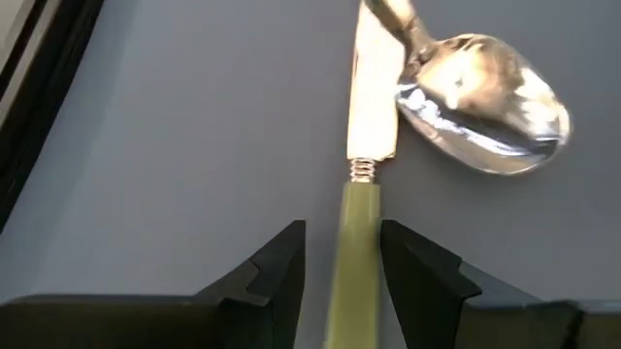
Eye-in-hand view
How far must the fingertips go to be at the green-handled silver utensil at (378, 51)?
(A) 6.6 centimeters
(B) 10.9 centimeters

A

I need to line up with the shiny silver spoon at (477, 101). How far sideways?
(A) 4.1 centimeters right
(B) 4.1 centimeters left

A

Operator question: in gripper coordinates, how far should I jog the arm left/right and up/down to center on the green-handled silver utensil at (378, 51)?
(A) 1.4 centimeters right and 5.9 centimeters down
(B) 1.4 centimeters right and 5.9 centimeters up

B

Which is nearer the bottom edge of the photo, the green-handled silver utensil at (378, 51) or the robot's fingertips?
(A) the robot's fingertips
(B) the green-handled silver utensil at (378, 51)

A

